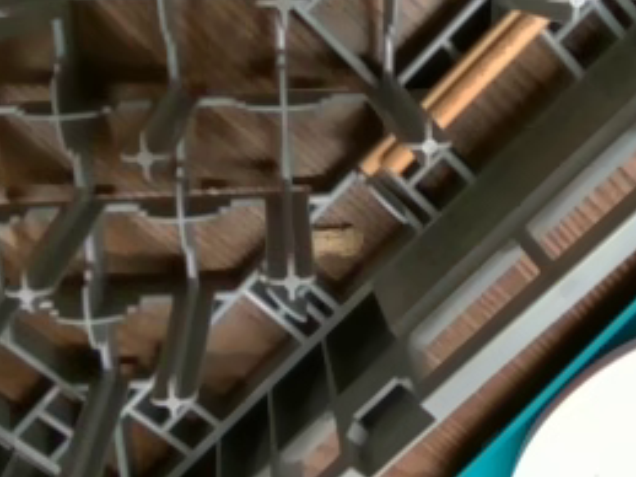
Tell me the distance from the viewpoint to the spot at pixel (168, 370). Give it in cm. No need to be exact. Return JSON. Answer: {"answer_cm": 26}
checking depth order, the spot at pixel (519, 345) or the spot at pixel (18, 175) nearer the camera? Return JSON. Answer: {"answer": "spot at pixel (519, 345)"}
What's the range from the camera to the spot at pixel (354, 6)? Give it in cm. No need to be exact. Return JSON. Answer: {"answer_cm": 28}
distance from camera to the spot at pixel (347, 6)? Give it in cm. No need to be exact. Return JSON. Answer: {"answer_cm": 28}
